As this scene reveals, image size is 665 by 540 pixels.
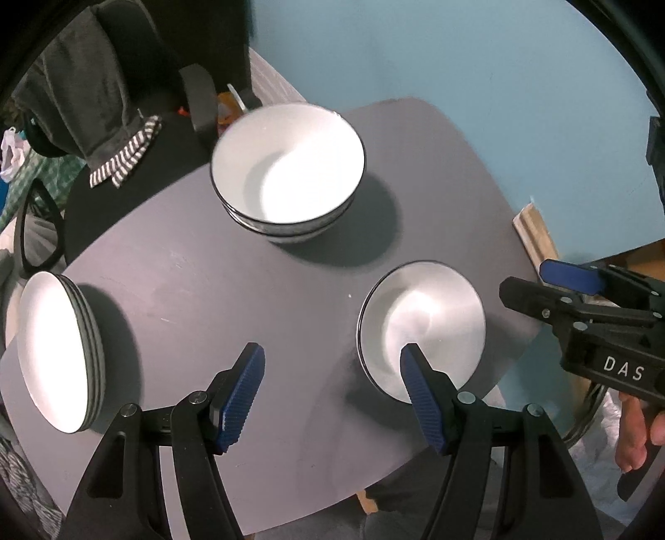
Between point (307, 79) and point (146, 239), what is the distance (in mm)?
565

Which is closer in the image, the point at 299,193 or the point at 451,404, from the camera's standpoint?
the point at 451,404

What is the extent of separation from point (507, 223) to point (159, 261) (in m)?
0.396

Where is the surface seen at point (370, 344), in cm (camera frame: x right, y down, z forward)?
(3.3, 5.6, 20.9)

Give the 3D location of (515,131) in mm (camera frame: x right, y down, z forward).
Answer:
(218, -174, 202)

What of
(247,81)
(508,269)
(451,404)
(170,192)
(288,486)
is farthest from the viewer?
(247,81)

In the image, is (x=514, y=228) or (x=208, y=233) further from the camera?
(x=514, y=228)

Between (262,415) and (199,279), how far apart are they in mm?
131

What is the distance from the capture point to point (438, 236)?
0.244 m

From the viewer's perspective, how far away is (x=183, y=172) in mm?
433

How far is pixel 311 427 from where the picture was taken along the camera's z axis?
194mm

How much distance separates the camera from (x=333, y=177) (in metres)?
0.202

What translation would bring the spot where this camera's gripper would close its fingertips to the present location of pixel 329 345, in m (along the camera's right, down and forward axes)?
(-0.001, 0.022, 0.080)

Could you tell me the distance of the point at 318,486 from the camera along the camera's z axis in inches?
7.14

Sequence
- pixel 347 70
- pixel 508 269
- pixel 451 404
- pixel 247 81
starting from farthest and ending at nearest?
pixel 247 81 → pixel 347 70 → pixel 508 269 → pixel 451 404

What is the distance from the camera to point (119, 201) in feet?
1.305

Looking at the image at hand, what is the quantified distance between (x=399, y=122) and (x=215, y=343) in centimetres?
31.9

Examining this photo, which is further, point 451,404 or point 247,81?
point 247,81

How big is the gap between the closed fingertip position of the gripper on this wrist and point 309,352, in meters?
0.083

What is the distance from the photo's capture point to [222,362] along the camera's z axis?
19.5 centimetres

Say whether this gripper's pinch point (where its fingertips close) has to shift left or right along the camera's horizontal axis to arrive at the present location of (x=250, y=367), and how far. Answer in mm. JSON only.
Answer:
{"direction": "left", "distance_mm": 32}

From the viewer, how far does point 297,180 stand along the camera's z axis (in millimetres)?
207

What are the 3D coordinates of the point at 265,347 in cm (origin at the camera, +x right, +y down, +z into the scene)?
(-5.5, 5.8, 20.3)

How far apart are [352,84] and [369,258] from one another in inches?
15.81

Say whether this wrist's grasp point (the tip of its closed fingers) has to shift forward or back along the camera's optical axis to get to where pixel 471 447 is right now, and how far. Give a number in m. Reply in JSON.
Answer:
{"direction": "back", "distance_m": 0.080}

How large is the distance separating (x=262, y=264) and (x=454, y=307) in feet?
0.555

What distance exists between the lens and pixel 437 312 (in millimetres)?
214
